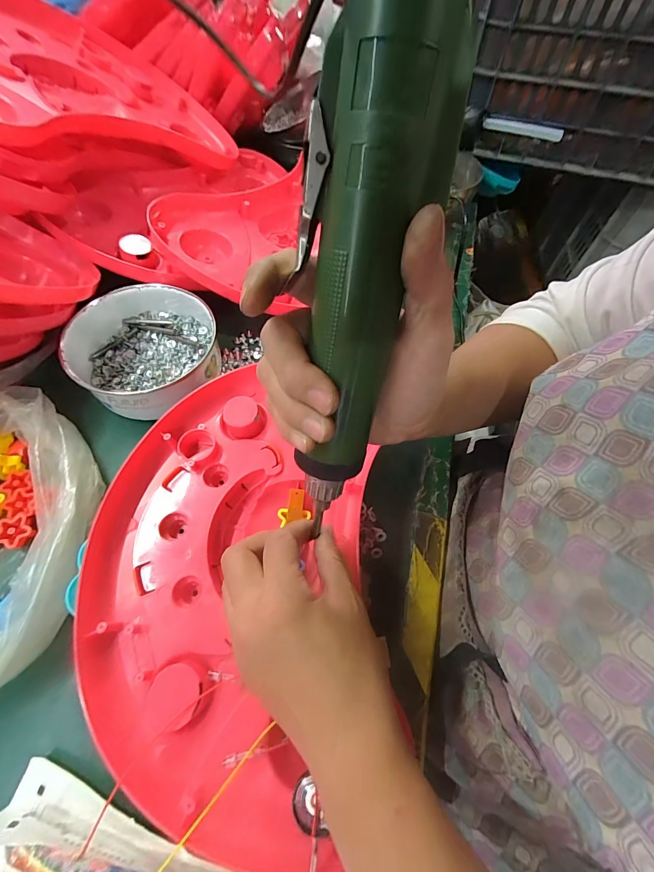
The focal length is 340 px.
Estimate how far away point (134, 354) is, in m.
0.329
